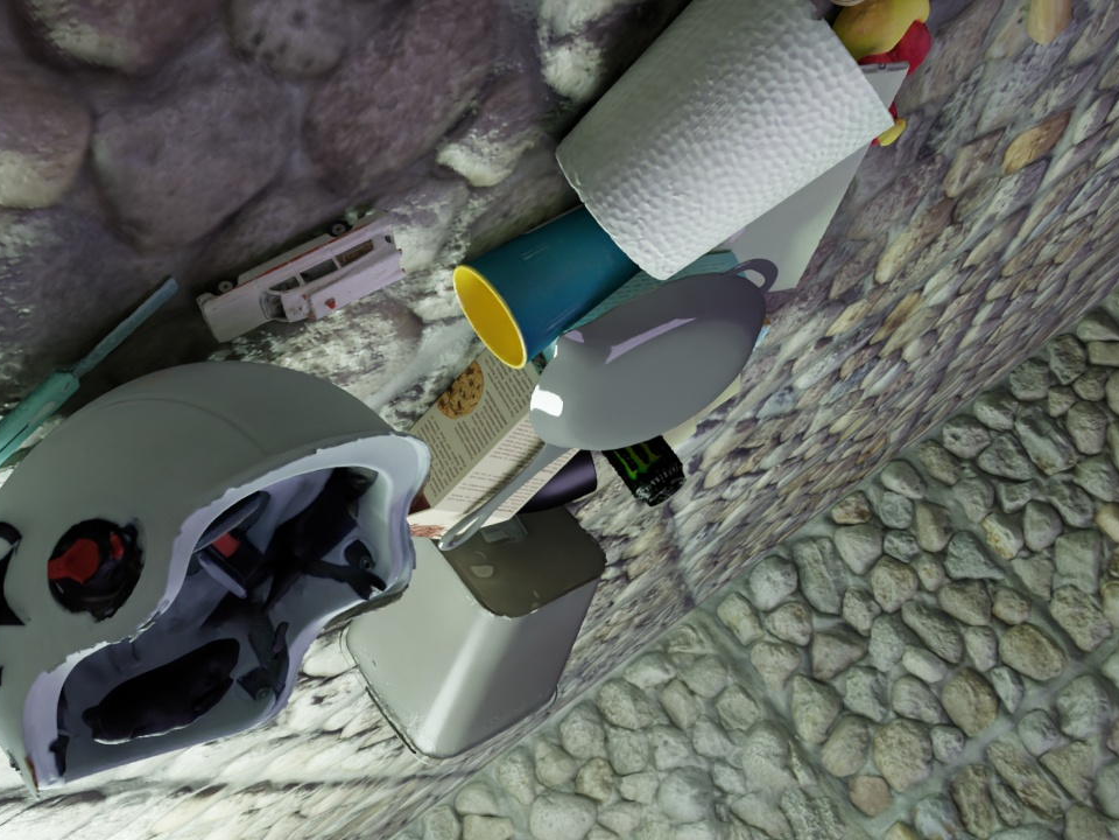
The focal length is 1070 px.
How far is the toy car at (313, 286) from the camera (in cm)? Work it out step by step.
Endpoints: (209, 330), (395, 237)
Real size ≈ 11.3 cm
Size in the image = √((395 - 209)² + (330 - 237)²) = 208 px
Depth = focal length · real size / size in the image = 1070 · 11.3 / 208 = 58.1 cm
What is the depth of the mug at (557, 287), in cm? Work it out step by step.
Endpoints: (474, 330), (601, 226)
Real size ≈ 11.0 cm
Size in the image = √((601 - 474)² + (330 - 226)²) = 164 px
Depth = focal length · real size / size in the image = 1070 · 11.0 / 164 = 71.8 cm
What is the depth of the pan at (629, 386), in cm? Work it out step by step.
Endpoints: (439, 547), (775, 266)
Real size ≈ 32.9 cm
Size in the image = √((775 - 439)² + (547 - 266)²) = 438 px
Depth = focal length · real size / size in the image = 1070 · 32.9 / 438 = 80.4 cm
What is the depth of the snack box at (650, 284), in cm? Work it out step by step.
Endpoints: (534, 361), (758, 278)
Real size ≈ 18.4 cm
Size in the image = √((758 - 534)² + (361 - 278)²) = 239 px
Depth = focal length · real size / size in the image = 1070 · 18.4 / 239 = 82.4 cm
